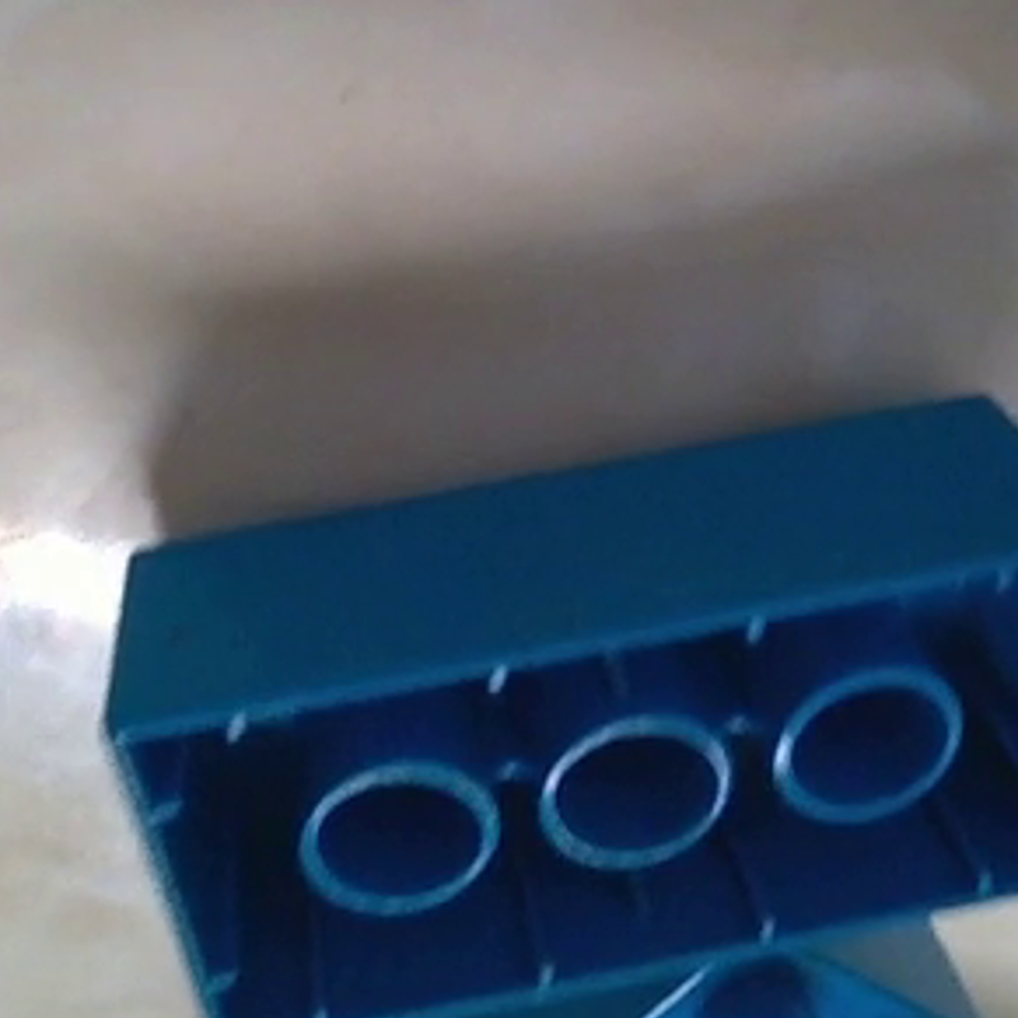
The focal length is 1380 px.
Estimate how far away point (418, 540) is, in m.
0.097
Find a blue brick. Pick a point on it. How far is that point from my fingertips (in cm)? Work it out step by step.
Where the fingertips would meet: pixel (475, 856), depth ≈ 9.4 cm
Blue brick: pixel (481, 746), depth ≈ 9.1 cm
Forward = object depth - fingertip depth = 9.1 - 9.4 = -0.3 cm
Right of the fingertips ≈ 0.0 cm
Down from the fingertips ≈ -0.8 cm
Total distance = sqrt(forward^2 + right^2 + down^2) = sqrt((-0.3)^2 + 0.0^2 + (-0.8)^2) = 0.9 cm
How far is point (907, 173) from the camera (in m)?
0.097
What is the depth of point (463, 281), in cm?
9.7
